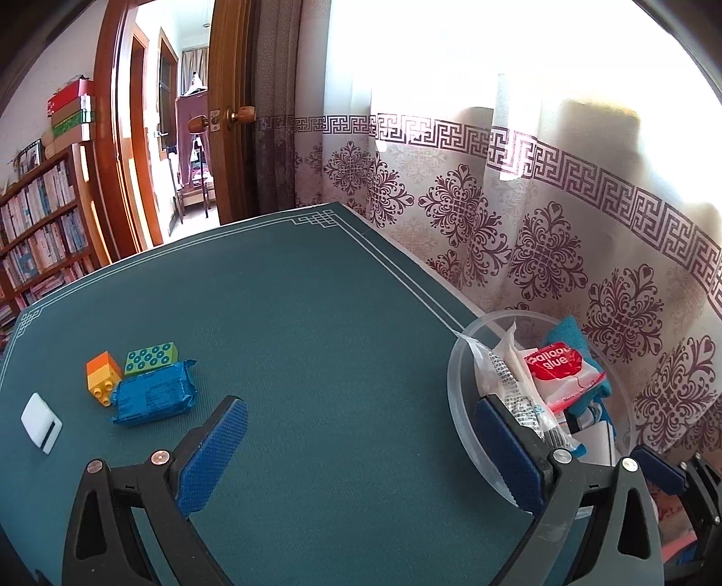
What depth does the camera see the blue packet at x=156, y=399 at (millimeters)? About 179 millimetres
How far is the green brick at x=151, y=359 from me, looking through this camera (millimeters)? About 215 millimetres
Checking: how far is the red balloon-glue packet at x=553, y=365 from my camera right now (millimeters)? About 186 millimetres
In this picture, how far from the camera is the patterned curtain at x=542, y=226 (millimeters)? About 294 millimetres
Straight-line distance, the patterned curtain at x=542, y=226 to the blue packet at x=156, y=399 (millimeters)? About 462 millimetres
Can you estimate how far the red balloon-glue packet at x=553, y=365 is from the wooden door at x=235, y=113 (millimeters)? About 821 millimetres
